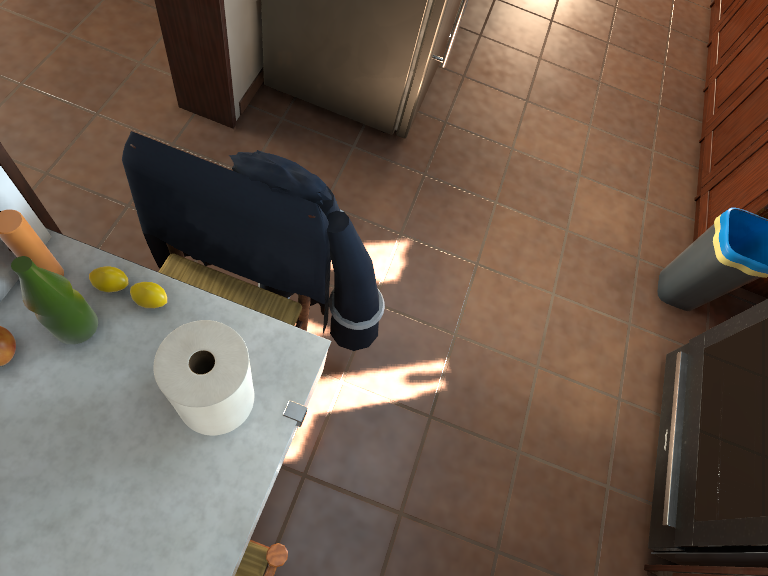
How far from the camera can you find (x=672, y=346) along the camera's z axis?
87.91 inches

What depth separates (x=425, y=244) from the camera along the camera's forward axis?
88.41 inches

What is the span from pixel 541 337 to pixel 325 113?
1361 millimetres

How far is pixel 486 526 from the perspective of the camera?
1.802m

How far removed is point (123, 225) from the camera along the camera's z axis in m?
2.052

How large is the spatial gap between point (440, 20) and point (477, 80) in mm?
892

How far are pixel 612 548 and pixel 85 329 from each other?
69.14 inches

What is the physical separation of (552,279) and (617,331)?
331mm

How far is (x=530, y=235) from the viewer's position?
7.732 ft

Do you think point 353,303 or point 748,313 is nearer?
point 353,303

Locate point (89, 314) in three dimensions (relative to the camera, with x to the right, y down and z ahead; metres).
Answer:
(-0.573, 0.052, 1.058)

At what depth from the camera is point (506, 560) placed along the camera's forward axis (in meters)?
1.767

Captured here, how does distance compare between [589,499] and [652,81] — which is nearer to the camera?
[589,499]

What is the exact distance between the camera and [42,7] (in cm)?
244.9

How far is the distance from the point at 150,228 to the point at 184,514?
75.0 centimetres

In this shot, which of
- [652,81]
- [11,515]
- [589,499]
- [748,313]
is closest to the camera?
[11,515]

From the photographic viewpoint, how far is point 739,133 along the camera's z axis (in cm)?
240.7

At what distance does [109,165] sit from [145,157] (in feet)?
3.835

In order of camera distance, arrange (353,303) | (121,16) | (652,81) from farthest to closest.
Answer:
(652,81) > (121,16) > (353,303)

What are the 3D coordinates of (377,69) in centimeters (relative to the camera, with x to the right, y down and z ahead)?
(-2.6, -86.1, 214.3)

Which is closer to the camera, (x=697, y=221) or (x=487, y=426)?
(x=487, y=426)

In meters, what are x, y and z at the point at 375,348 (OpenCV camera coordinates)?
(-0.031, 0.223, 2.009)

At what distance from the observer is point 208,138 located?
2.291 m
